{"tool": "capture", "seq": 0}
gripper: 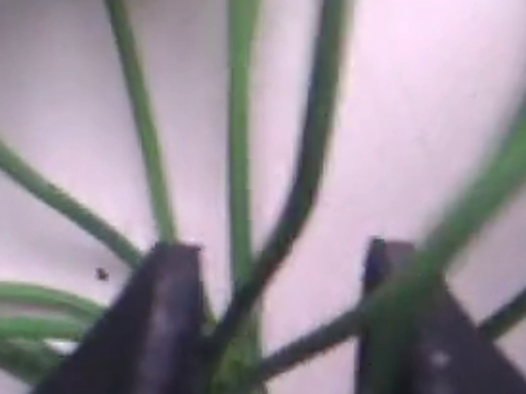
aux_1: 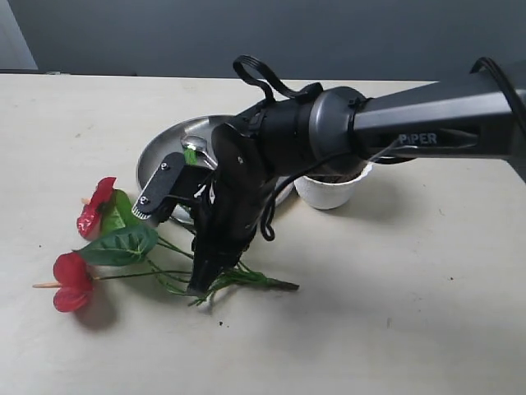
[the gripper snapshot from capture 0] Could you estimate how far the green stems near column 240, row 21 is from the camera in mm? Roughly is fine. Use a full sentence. The camera is separated from the green stems near column 240, row 21 by 156 millimetres.
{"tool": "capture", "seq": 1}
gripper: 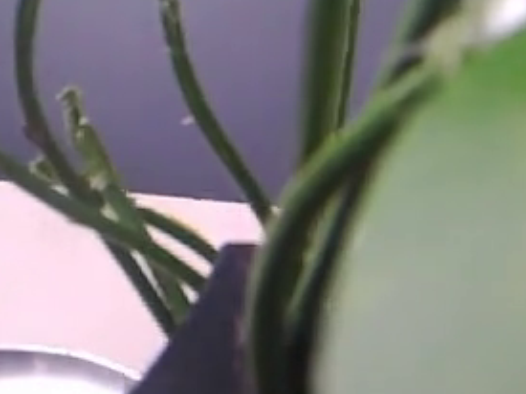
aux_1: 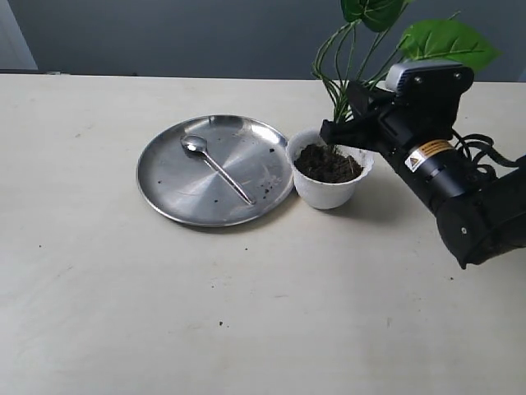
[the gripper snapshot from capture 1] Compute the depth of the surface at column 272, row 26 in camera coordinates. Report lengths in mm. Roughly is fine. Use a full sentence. Looking through the camera, the surface at column 272, row 26 is about 816 millimetres away.
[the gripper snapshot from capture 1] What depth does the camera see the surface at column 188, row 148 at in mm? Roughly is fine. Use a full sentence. The z-distance from the camera to the surface at column 188, row 148 is 918 millimetres.
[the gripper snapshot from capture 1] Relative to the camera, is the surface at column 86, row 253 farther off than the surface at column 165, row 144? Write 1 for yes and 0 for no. 0
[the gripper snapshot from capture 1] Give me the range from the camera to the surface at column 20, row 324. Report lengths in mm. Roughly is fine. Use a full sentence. The surface at column 20, row 324 appears at a camera distance of 471 millimetres.
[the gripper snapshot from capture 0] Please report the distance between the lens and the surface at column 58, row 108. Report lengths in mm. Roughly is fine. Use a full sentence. The surface at column 58, row 108 appears at a camera distance of 153 millimetres.
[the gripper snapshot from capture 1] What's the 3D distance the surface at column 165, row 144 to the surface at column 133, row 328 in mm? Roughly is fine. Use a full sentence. Going straight from the surface at column 165, row 144 to the surface at column 133, row 328 covers 487 millimetres.
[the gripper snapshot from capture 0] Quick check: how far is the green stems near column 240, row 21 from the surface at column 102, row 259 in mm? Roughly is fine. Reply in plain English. Straight-line distance, the green stems near column 240, row 21 to the surface at column 102, row 259: 45 millimetres.
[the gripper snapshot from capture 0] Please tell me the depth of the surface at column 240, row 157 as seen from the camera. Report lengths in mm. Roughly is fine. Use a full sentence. The camera sees the surface at column 240, row 157 at a depth of 159 millimetres.
